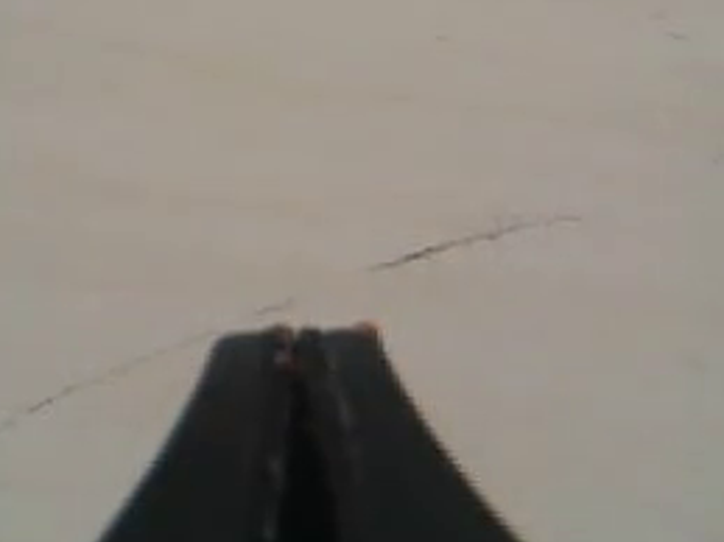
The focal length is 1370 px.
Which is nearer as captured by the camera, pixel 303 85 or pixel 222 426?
pixel 222 426

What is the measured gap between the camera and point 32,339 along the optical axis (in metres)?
0.357

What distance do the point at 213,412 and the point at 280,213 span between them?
11.79 inches

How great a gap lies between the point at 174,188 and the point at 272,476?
31.6 centimetres

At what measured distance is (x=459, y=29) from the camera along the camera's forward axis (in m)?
0.477

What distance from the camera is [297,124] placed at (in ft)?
1.412

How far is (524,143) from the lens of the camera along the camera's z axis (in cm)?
43.4

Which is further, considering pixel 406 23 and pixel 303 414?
pixel 406 23

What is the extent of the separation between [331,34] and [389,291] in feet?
0.406

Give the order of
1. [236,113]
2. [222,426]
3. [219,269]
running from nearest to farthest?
1. [222,426]
2. [219,269]
3. [236,113]

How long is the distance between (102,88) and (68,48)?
0.025 m

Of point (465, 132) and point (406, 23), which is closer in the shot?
point (465, 132)

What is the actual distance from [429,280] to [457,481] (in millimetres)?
293

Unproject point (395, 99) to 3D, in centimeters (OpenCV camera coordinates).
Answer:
(1.1, -5.5, 44.4)

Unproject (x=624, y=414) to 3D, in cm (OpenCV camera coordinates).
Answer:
(6.5, 3.5, 35.8)

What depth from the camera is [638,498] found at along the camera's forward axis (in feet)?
1.114

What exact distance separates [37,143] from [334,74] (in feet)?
0.333

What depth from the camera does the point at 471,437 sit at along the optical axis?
0.348 meters

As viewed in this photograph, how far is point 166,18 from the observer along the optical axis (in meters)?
0.468

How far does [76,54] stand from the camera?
1.467 feet

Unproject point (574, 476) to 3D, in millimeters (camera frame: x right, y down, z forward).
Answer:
(50, 48, 343)

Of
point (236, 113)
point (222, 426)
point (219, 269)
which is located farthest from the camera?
point (236, 113)

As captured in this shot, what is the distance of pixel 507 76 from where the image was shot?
18.07 inches
